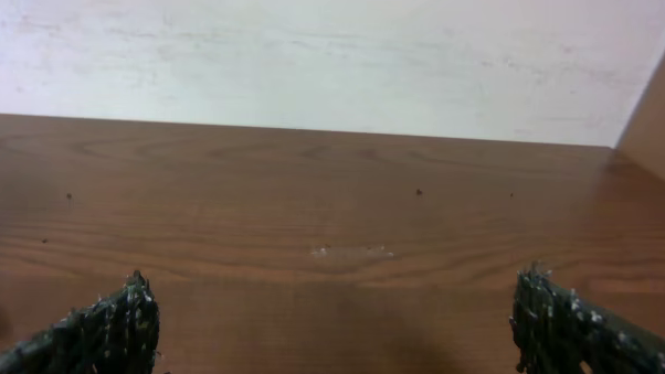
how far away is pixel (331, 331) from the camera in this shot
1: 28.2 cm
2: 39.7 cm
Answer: 1: 28.2 cm
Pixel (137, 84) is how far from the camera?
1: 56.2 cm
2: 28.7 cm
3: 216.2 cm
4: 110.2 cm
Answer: 1: 56.2 cm
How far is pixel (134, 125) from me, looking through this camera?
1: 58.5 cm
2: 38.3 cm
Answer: 1: 58.5 cm
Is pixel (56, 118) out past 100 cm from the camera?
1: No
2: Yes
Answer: 1: No
